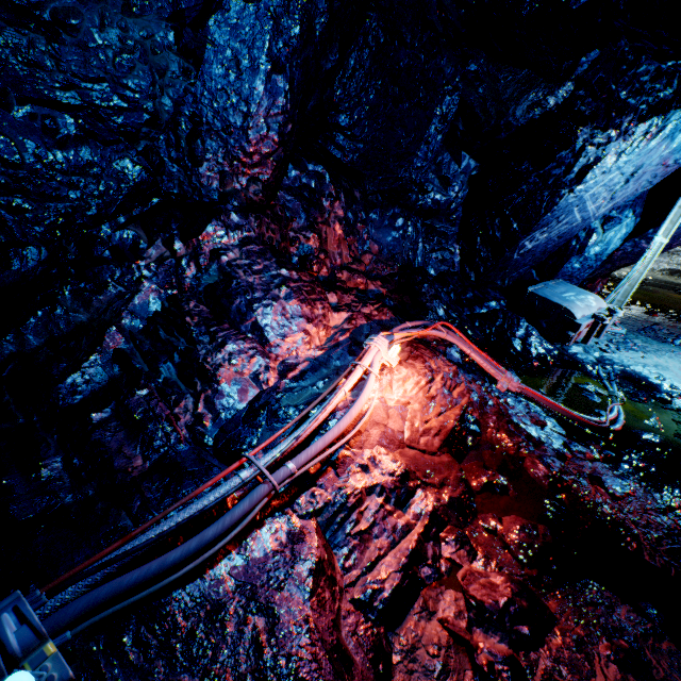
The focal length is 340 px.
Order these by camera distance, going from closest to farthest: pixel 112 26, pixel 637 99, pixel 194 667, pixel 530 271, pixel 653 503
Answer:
pixel 194 667, pixel 112 26, pixel 653 503, pixel 637 99, pixel 530 271

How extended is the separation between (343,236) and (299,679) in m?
3.95

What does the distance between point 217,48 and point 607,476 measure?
4.97m

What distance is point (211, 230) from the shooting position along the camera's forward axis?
308 centimetres

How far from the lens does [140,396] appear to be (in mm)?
2402

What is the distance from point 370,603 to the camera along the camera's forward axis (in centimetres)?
189

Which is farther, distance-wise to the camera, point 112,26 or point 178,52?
point 178,52

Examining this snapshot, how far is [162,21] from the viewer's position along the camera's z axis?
2.19 metres

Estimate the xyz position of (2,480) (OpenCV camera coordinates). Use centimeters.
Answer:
(-172, 71, 173)

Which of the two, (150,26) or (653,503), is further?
(653,503)

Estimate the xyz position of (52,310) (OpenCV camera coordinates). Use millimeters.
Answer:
(-2080, -219, 2461)

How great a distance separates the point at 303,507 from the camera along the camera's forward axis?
2.21 metres

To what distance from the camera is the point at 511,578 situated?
2.14 meters

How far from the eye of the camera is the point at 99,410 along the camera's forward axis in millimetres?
2258

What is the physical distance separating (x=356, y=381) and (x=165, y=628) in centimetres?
216

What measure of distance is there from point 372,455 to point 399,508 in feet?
1.34

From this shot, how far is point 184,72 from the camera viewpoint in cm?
256

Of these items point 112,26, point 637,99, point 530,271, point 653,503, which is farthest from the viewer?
point 530,271

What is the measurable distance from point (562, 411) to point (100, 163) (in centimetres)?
512

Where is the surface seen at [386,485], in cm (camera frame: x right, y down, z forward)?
(34, 107, 250)

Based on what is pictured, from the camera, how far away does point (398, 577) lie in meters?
2.02

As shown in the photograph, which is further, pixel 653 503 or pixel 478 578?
pixel 653 503

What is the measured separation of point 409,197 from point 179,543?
476cm
